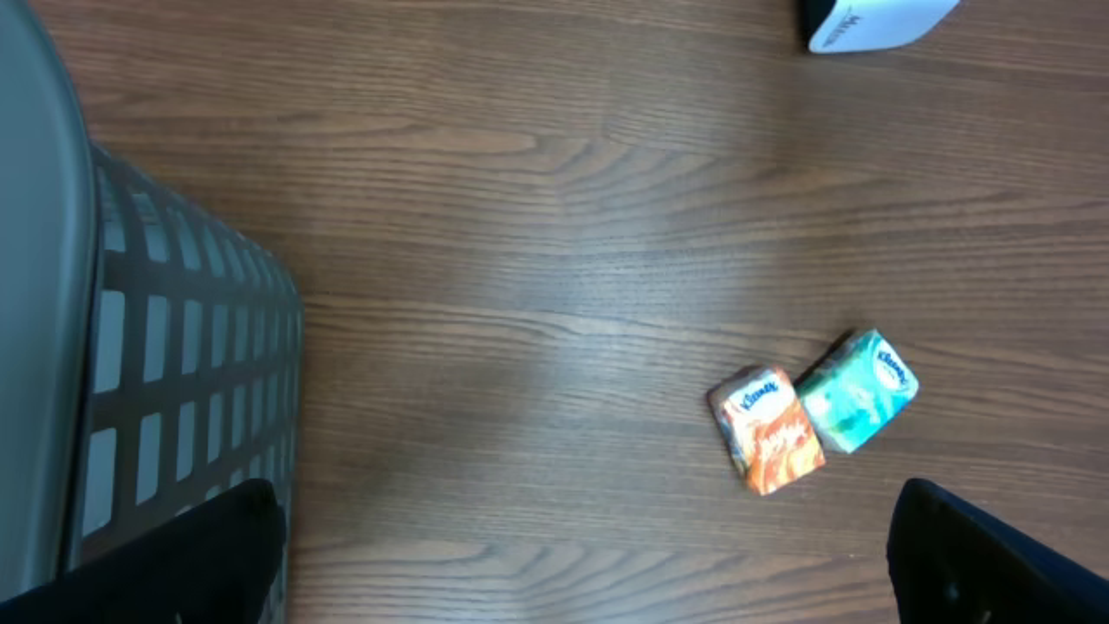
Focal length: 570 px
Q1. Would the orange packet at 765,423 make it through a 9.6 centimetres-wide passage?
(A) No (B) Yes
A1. (B) Yes

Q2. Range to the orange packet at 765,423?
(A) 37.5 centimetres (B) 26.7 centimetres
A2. (A) 37.5 centimetres

